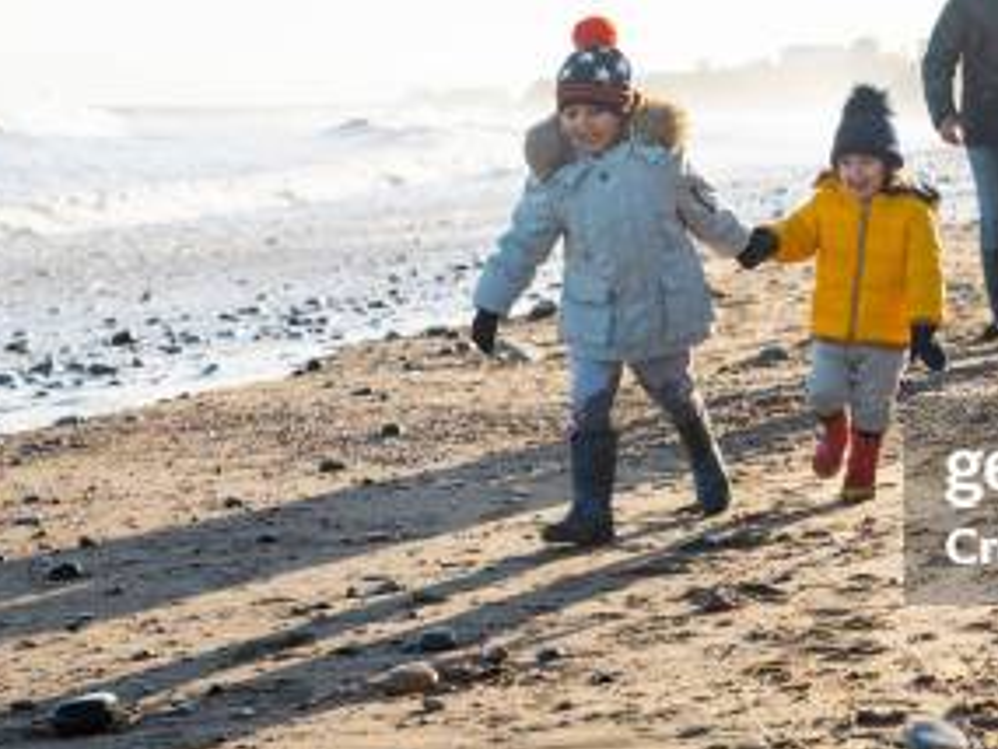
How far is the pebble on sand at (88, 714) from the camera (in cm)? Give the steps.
Edge pixels: (43, 721), (124, 711)
Physical size ≈ 21.8 cm
Size in pixels = √((124 - 43)² + (721 - 711)²) = 82 px
Focal length ≈ 1870 px
Depth = focal length × physical size / size in pixels = 1870 × 21.8 / 82 = 497.1 cm
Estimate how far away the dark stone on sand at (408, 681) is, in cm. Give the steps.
Edge pixels: (373, 682), (441, 679)
Physical size ≈ 18.8 cm
Size in pixels = √((441 - 373)² + (682 - 679)²) = 68 px
Depth = focal length × physical size / size in pixels = 1870 × 18.8 / 68 = 517.0 cm
